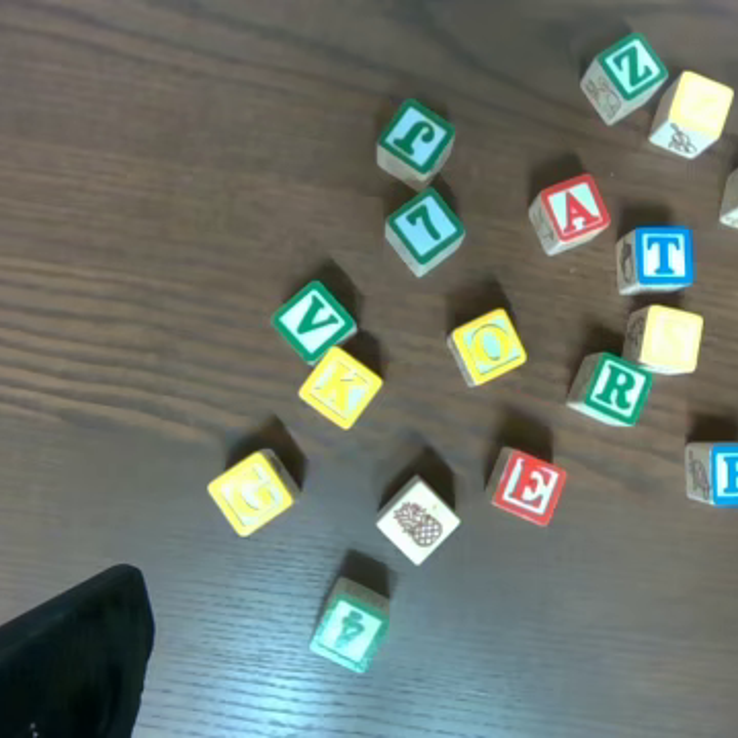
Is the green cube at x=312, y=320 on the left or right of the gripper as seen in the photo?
Left
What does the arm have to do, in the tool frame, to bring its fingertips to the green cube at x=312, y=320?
Left 7.1 centimeters, down 4.8 centimeters, forward 22.9 centimeters
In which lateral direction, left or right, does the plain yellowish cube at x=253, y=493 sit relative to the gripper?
Left
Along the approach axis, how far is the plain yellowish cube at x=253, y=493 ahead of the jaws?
Around 18.5 centimeters
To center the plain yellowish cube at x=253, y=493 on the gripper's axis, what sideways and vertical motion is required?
Left 9.7 centimeters, down 11.8 centimeters
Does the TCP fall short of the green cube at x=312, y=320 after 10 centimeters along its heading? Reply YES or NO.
YES
